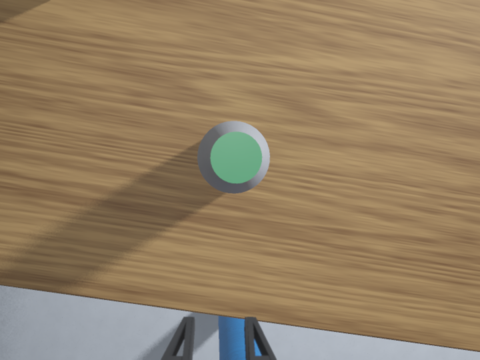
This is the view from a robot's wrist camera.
how much distance between gripper fingers and the bottle at (233,157)
Measure in millimetres.
approximately 118 millimeters
Can you tell which is nearer the fingertips, point (75,37) or point (347,211)?
point (347,211)
What's the distance from the claw tips to point (127,63)? Measure in millimetres.
approximately 258 millimeters
